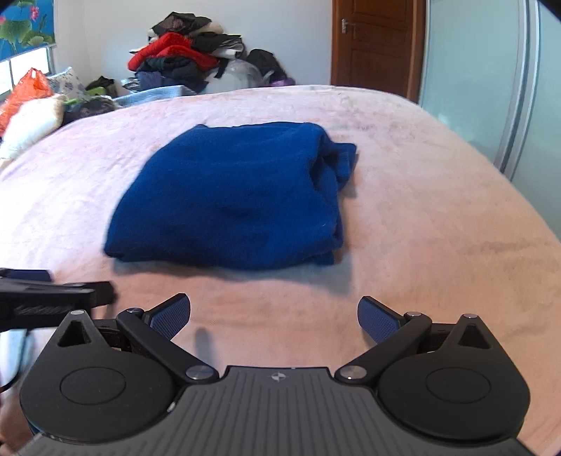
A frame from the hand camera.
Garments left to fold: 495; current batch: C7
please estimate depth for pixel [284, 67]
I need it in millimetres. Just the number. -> 2060
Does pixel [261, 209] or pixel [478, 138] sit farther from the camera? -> pixel [478, 138]
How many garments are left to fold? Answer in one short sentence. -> There are 495 garments left to fold.
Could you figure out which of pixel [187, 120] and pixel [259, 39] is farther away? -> pixel [259, 39]
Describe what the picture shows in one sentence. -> A black gripper is held over a bed with a pale pink cover, where a folded blue cloth item lies in the middle and a pile of clothes sits at the far end.
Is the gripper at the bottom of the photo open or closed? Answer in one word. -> Open
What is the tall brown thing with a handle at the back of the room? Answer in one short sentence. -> It is a door.
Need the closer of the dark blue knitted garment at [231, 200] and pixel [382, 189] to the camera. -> dark blue knitted garment at [231, 200]
